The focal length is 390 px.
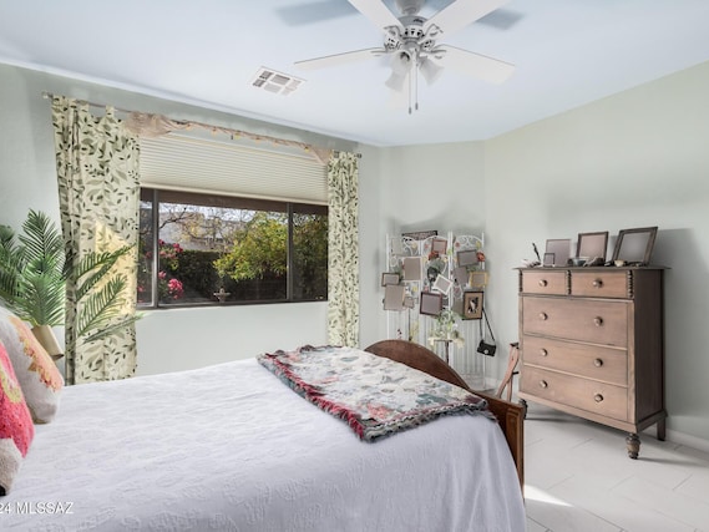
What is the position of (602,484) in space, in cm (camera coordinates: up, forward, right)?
(-124, 219, 142)

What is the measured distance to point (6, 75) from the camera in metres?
2.80

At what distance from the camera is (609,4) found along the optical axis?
1987mm

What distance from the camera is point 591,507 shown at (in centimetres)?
199

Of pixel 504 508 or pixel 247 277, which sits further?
pixel 247 277

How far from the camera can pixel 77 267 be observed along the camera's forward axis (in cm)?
283

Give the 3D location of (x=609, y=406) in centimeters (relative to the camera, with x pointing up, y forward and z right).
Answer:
(-92, 252, 168)

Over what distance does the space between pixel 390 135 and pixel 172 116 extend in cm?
205

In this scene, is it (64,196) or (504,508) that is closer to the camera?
(504,508)

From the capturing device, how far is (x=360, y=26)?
2246 mm

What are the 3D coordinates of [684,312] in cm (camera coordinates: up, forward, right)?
(-32, 267, 231)

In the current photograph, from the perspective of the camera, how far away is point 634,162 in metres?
2.94

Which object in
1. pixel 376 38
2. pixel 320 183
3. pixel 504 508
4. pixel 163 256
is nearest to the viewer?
pixel 504 508

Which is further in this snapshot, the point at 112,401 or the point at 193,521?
the point at 112,401

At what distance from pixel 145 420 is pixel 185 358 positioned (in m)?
2.01

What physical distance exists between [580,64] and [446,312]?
7.46 feet

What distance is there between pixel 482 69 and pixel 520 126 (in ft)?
6.28

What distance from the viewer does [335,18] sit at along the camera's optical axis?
2.16 metres

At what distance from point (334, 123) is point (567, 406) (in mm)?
3094

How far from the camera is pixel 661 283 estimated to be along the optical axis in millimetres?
2723

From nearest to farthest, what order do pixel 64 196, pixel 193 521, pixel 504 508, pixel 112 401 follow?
pixel 193 521 < pixel 504 508 < pixel 112 401 < pixel 64 196

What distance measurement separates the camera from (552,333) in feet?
9.33

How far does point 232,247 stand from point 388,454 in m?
2.88
